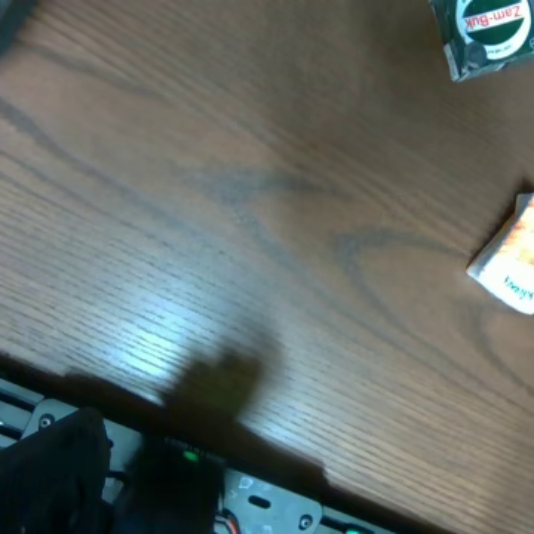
<question>how much to move the arm left or right and up or down so it lines up with the teal packet at x=491, y=37
Answer in mm. Use signs: + is left and down.</question>
<answer>-106, -69</answer>
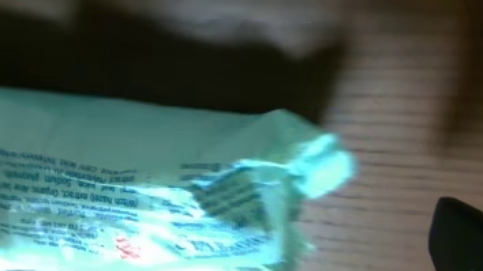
<question>how much to move the arm left or right and up or down so it lines up with the teal packet at x=128, y=199
Answer in mm. Use signs: + is left and down.</question>
<answer>+13, -13</answer>
